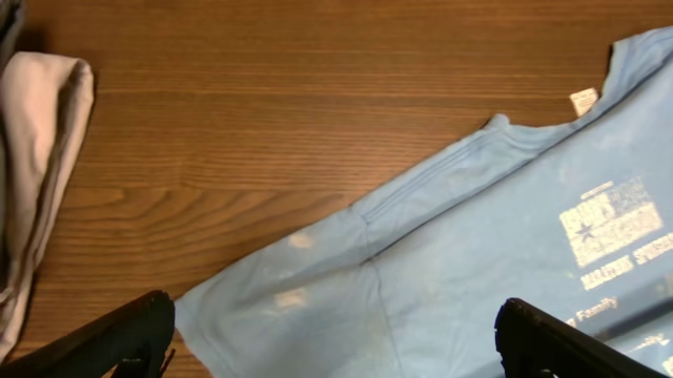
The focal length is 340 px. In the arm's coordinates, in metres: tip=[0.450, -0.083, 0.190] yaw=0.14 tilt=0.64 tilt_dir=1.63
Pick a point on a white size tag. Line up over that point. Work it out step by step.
White size tag: pixel (583, 99)
Spot straight below the gripper: (321, 273)
Offset right in the picture ≈ 0.250 m
Offset up in the picture ≈ 0.166 m
Picture right, in the arm's axes = (cos(yaw), sin(yaw)) = (cos(0.14), sin(0.14)) = (0.990, 0.140)
Picture up, in the arm's axes = (-sin(yaw), cos(yaw)) = (-0.140, 0.990)
Move = offset right * picture right + offset up * picture up = 0.250 * (0.990, 0.140) + 0.166 * (-0.140, 0.990) = (0.224, 0.199) m
New position = tip + move = (0.450, -0.083) + (0.224, 0.199) = (0.674, 0.116) m
Length of the move = sqrt(0.224^2 + 0.199^2) = 0.300 m
Lined up before moving (within 0.02 m)? 0.300 >= 0.02, so no
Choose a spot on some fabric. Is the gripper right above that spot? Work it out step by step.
Fabric: pixel (527, 216)
Spot straight below the gripper: (321, 273)
Offset right in the picture ≈ 0.182 m
Offset up in the picture ≈ 0.050 m
Picture right, in the arm's axes = (cos(yaw), sin(yaw)) = (cos(0.14), sin(0.14)) = (0.990, 0.140)
Picture up, in the arm's axes = (-sin(yaw), cos(yaw)) = (-0.140, 0.990)
Move = offset right * picture right + offset up * picture up = 0.182 * (0.990, 0.140) + 0.050 * (-0.140, 0.990) = (0.173, 0.075) m
New position = tip + move = (0.450, -0.083) + (0.173, 0.075) = (0.623, -0.008) m
Length of the move = sqrt(0.173^2 + 0.075^2) = 0.189 m
Lined up (within 0.02 m)? 0.189 >= 0.02, so no
